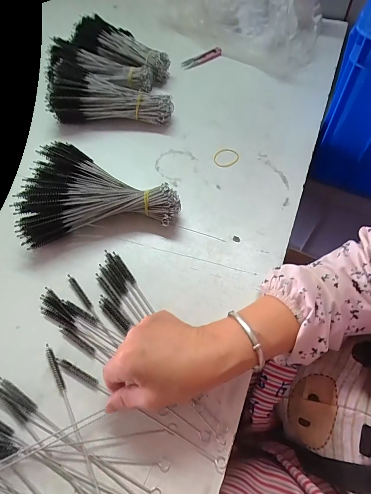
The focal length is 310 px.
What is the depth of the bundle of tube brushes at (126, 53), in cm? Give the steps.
Edges: (75, 26), (169, 67)
Real span: about 20.3 cm
Span in pixels = sqrt((169 - 75)^2 + (67 - 26)^2) = 103 px
Distance from the camera = focal length * real span / span in pixels = 310 * 20.3 / 103 = 61.1 cm
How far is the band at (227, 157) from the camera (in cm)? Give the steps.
Edges: (213, 158), (239, 158)
Real span: about 4.2 cm
Span in pixels = 239 - 213 = 26 px
Distance from the camera = focal length * real span / span in pixels = 310 * 4.2 / 26 = 50.1 cm
